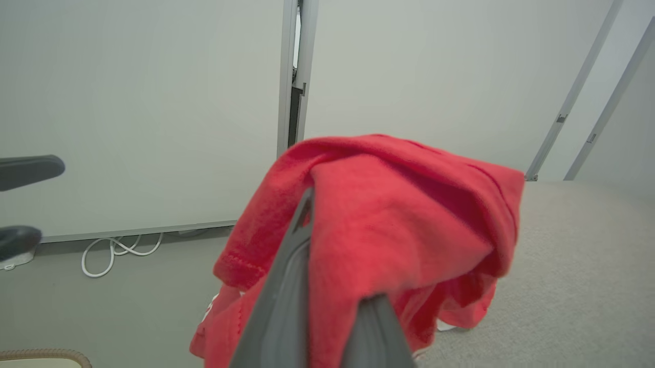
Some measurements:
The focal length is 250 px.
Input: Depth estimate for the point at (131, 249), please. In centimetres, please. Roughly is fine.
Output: I'd estimate 72 centimetres.
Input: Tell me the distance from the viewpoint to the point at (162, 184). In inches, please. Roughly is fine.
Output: Around 26 inches.
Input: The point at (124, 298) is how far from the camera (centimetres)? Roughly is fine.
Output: Maybe 59 centimetres.
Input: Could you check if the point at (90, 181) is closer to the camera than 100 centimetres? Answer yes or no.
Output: Yes
